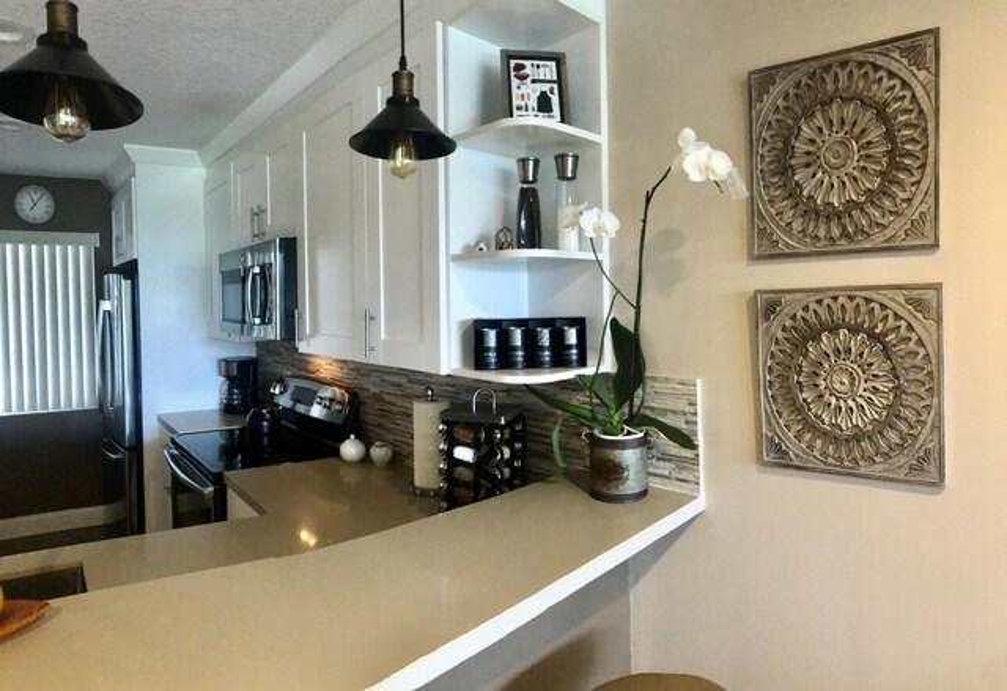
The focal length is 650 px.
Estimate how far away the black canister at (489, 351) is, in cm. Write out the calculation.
Edge pixels: (486, 327), (486, 370)
Real span ~ 11.3 cm
Apparent span = 370 - 327 = 43 px
Distance = focal length * real span / apparent span = 650 * 11.3 / 43 = 170.8 cm
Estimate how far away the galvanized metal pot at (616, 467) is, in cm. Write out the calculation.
Edge pixels: (617, 435), (617, 503)
Real span ~ 16.2 cm
Apparent span = 503 - 435 = 68 px
Distance = focal length * real span / apparent span = 650 * 16.2 / 68 = 154.9 cm
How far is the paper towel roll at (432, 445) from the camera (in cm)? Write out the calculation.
Edge pixels: (430, 400), (426, 492)
Real span ~ 29.4 cm
Apparent span = sqrt((430 - 426)**2 + (492 - 400)**2) = 92 px
Distance = focal length * real span / apparent span = 650 * 29.4 / 92 = 207.7 cm
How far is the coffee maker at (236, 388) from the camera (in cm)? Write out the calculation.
Edge pixels: (238, 356), (238, 413)
Real span ~ 34.3 cm
Apparent span = 413 - 356 = 57 px
Distance = focal length * real span / apparent span = 650 * 34.3 / 57 = 391.1 cm
